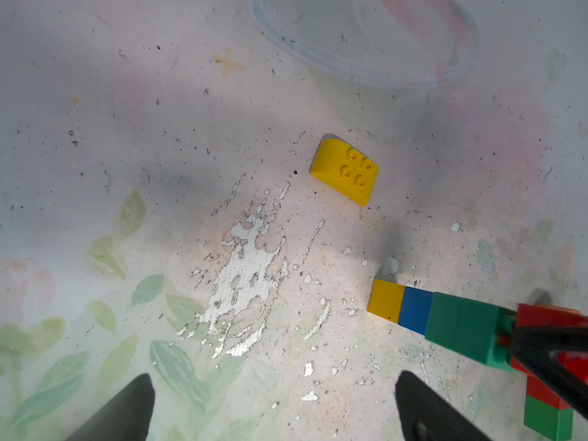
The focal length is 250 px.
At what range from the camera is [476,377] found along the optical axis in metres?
0.306

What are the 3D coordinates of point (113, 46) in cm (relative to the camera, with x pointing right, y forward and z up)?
(-12.8, 17.1, 11.4)

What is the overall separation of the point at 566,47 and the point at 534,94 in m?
0.099

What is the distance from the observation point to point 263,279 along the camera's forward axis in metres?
0.206

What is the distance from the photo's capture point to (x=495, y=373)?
32.0cm

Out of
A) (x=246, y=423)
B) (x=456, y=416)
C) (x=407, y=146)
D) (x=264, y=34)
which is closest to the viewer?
(x=456, y=416)

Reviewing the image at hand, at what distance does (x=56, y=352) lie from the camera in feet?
0.485

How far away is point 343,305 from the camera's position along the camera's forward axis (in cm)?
23.6

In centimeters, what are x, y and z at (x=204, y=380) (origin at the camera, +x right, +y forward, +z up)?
(-7.1, 18.4, -11.9)

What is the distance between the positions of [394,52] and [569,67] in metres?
0.306

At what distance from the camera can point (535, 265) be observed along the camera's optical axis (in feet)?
1.163

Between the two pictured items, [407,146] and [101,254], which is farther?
[407,146]

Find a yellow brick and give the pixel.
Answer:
(344, 171)

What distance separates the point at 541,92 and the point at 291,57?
35.7 centimetres

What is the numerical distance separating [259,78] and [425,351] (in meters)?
0.307

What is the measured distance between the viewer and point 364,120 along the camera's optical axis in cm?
25.3

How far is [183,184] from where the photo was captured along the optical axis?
7.26 inches

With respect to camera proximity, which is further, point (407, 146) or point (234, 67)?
point (407, 146)
